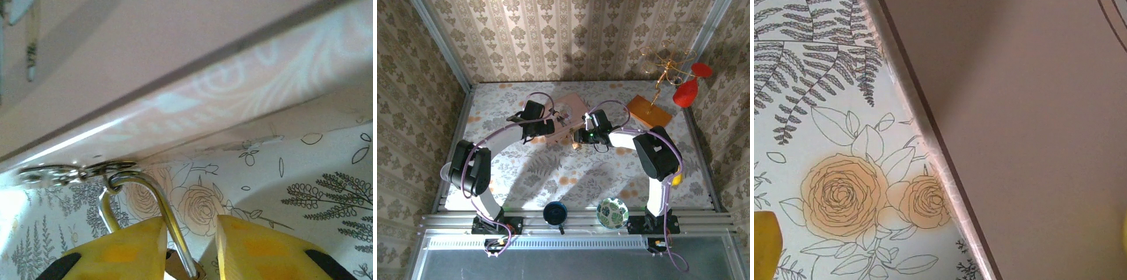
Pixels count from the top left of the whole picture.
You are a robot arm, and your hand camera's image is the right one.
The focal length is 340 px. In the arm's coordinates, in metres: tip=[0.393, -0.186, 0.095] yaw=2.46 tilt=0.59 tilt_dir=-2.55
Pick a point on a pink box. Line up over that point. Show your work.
Pink box: pixel (1037, 64)
Going straight down, the gripper lands at: (950, 225)
Error right in the image: about 0.025 m
Error up in the image: about 0.044 m
Image right, in the arm's axes = (cos(yaw), sin(yaw)) = (cos(2.46), sin(2.46)) = (-0.777, 0.630)
Image up, in the arm's axes = (-sin(yaw), cos(yaw)) = (-0.630, -0.777)
Move = error right * image right + error up * image up = 0.025 * (-0.777, 0.630) + 0.044 * (-0.630, -0.777) = (-0.047, -0.018) m
Target = tip + move = (0.393, -0.186) + (-0.047, -0.018) = (0.346, -0.204) m
Distance to move = sqrt((-0.047)^2 + (-0.018)^2) = 0.050 m
Lined up before the move (within 0.02 m)? 0.050 >= 0.02, so no
